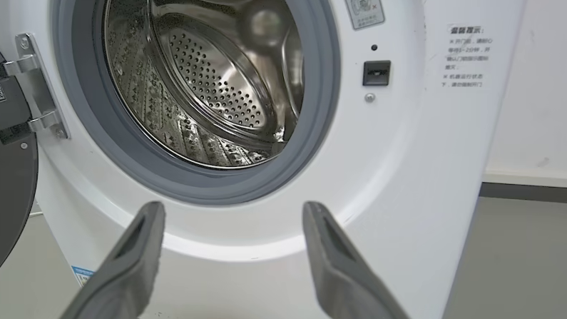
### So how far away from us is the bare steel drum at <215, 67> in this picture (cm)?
77.3 centimetres

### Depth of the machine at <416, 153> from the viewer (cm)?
34.8 centimetres

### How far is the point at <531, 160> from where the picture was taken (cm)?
92.1 centimetres

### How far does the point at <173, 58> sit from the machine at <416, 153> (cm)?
61.0 centimetres

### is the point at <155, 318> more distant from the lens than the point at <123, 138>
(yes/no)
Yes

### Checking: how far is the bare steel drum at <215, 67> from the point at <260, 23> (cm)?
13.0 centimetres

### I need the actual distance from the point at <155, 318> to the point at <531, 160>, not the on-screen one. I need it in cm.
92.5 centimetres

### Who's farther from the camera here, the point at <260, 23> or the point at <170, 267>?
The point at <260, 23>

